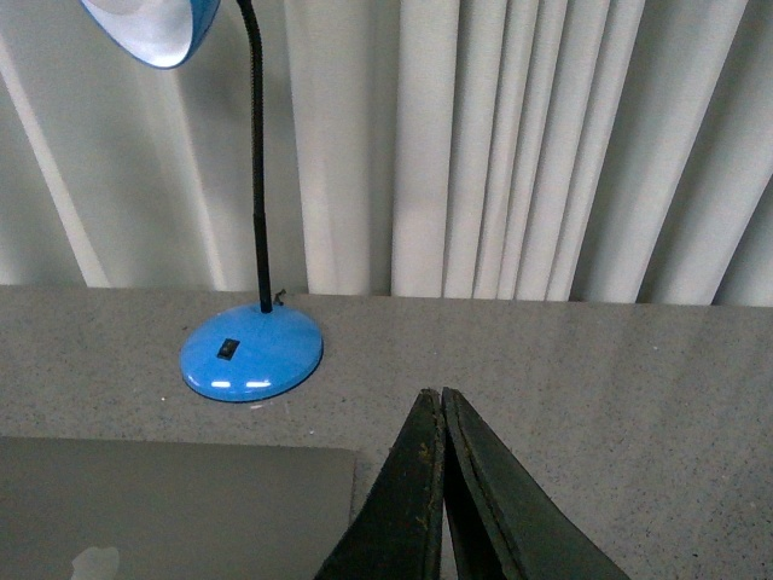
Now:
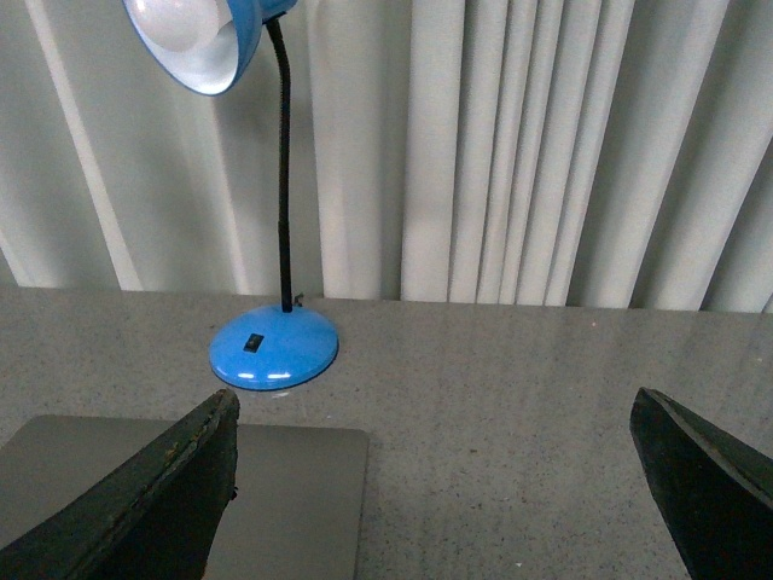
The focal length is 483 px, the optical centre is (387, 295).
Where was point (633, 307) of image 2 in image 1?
[641, 302]
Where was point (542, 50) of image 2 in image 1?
[550, 17]
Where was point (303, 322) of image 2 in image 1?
[284, 322]
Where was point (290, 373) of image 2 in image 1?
[270, 382]
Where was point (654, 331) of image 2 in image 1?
[663, 329]
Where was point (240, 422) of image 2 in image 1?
[213, 442]
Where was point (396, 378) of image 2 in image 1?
[386, 386]
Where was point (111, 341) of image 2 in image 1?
[72, 346]
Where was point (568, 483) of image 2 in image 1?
[578, 509]
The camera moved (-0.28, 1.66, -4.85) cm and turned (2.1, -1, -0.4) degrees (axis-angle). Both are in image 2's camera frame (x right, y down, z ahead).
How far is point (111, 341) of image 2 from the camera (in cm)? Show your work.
In image 1: (72, 346)
Lens distortion: small
Without the rotation = (72, 346) rotated by (-2.1, 1, 0.4) degrees = (82, 361)
Parallax in x = 82 - 111 = -29 px
Pixels from centre = 82 - 387 = -305 px
Depth = (focal length · move right - pixels from centre · move ahead) / parallax = (483 · (-0.28) - (-305) · (-4.85)) / (-29) = (-135.24 - 1479.25) / (-29) = -1614.49 / (-29) = 55.7 cm
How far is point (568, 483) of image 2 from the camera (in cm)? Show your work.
In image 1: (578, 509)
Lens distortion: small
Without the rotation = (578, 509) rotated by (-2.1, 1, 0.4) degrees = (590, 534)
Parallax in y = 534 - 483 = 51 px
Pixels from centre = 534 - 295 = 239 px
Depth = (focal length · move down - pixels from centre · move ahead) / parallax = (483 · 1.66 - 239 · (-4.85)) / 51 = (801.78 - (-1159.15)) / 51 = 1960.93 / 51 = 38.4 cm
